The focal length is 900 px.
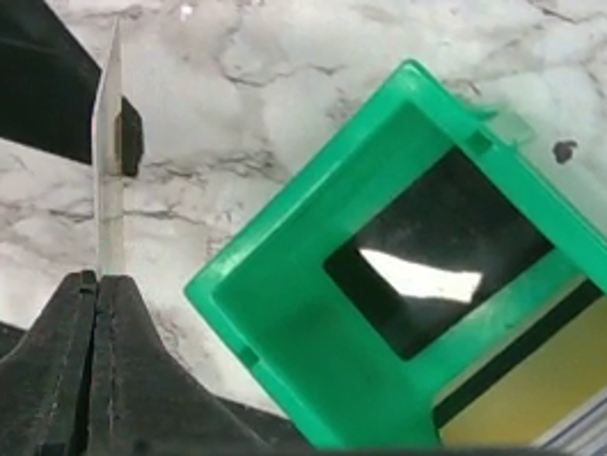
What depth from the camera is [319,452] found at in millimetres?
35

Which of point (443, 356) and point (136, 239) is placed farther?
point (136, 239)

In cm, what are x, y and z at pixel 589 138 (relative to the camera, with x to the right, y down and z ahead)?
(10.5, -3.4, 35.8)

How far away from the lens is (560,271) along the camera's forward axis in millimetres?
366

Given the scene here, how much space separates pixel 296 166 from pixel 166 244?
76mm

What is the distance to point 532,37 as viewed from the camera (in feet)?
1.18

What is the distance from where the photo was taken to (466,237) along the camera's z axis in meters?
0.38

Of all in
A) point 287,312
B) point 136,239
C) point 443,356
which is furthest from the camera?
point 136,239

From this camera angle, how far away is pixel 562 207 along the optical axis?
0.29m

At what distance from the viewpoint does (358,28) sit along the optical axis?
1.248 feet

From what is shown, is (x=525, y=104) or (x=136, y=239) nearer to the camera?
(x=525, y=104)

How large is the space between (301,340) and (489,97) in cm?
12.0

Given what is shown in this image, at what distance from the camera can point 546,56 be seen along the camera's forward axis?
0.36 meters

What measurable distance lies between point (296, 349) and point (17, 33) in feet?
0.60

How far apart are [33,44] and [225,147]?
0.678ft

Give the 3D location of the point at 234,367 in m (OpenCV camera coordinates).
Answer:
(-0.033, 0.065, 0.424)

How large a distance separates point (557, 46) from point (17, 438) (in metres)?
0.32

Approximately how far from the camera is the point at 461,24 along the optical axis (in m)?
0.37

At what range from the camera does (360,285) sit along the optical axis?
393 mm

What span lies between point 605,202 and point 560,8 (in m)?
0.07

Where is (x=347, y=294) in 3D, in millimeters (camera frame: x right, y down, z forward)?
(17, 28, 396)

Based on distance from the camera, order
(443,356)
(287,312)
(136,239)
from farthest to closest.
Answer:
1. (136,239)
2. (443,356)
3. (287,312)

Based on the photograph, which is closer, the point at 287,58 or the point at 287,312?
the point at 287,312
